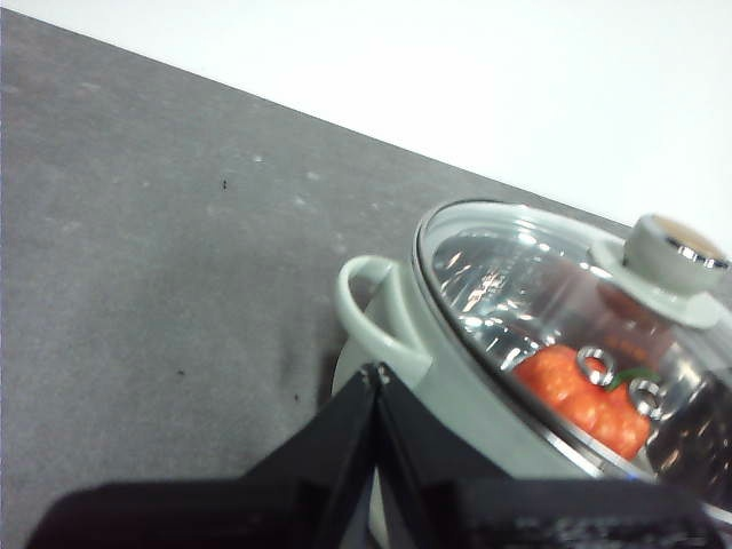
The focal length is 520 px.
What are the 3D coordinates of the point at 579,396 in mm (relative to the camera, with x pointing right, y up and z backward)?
(111, -66, -284)

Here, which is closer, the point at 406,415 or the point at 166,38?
the point at 406,415

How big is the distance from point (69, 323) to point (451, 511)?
0.327m

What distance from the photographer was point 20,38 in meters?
0.599

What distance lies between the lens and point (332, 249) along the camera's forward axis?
0.505 metres

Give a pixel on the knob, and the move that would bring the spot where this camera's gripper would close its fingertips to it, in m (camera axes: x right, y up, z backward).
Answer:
(669, 257), offset (0.140, 0.035, -0.115)

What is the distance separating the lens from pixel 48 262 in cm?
35.1

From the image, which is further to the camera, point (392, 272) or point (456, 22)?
point (456, 22)

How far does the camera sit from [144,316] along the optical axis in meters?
0.347

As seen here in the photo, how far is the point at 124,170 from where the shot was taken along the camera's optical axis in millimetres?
472

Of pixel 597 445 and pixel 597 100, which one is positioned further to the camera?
pixel 597 100

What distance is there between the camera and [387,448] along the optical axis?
101 millimetres

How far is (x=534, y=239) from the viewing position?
37.4 centimetres

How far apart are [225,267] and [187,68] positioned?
43.1 centimetres

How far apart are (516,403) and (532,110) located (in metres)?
0.712

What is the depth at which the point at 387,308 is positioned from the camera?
25.9cm

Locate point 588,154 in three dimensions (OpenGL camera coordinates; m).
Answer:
(0.359, 0.202, -0.877)

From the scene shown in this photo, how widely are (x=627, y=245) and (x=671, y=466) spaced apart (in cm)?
15.2

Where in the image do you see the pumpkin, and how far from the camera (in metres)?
(578,395), 0.284 metres
